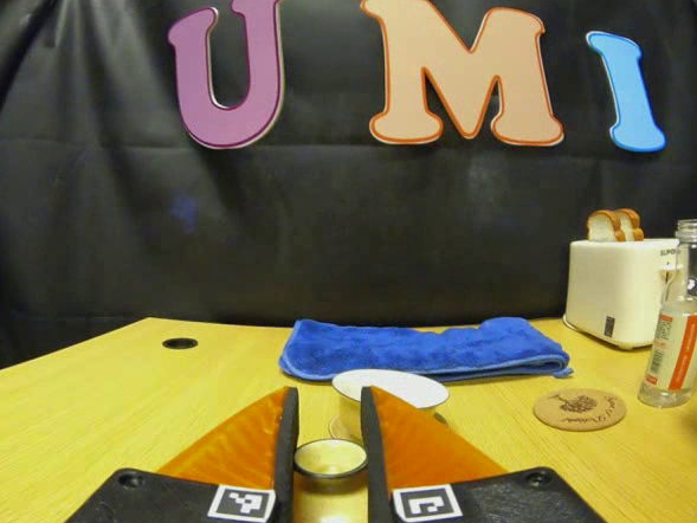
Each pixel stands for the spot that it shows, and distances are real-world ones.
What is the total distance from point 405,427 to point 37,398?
1.176 feet

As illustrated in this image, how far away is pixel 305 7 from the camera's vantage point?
0.521 m

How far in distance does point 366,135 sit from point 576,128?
1.253ft

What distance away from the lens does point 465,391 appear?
365 mm

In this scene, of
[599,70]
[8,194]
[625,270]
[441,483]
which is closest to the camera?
[441,483]

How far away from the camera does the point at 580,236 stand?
580 mm

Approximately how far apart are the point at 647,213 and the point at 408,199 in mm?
484

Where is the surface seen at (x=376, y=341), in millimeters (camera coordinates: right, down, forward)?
(37, 116, 472)

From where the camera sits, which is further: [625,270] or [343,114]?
[343,114]

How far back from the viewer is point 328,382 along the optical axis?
15.69 inches

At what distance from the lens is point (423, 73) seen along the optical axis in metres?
0.521

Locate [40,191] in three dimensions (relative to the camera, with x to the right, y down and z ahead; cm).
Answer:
(-54.0, -12.5, 49.3)

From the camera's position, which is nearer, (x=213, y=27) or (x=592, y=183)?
(x=213, y=27)

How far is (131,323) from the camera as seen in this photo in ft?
2.051

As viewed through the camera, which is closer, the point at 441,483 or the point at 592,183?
the point at 441,483

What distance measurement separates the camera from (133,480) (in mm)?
67

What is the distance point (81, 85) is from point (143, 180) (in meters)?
0.269

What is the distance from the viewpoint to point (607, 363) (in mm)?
376

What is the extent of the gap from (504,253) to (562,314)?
189 mm

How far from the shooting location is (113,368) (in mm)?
378

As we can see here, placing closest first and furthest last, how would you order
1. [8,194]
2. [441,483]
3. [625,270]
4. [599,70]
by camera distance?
[441,483]
[625,270]
[8,194]
[599,70]

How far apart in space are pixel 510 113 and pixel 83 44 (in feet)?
2.741

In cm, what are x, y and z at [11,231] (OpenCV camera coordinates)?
(-58.1, -4.0, 46.1)
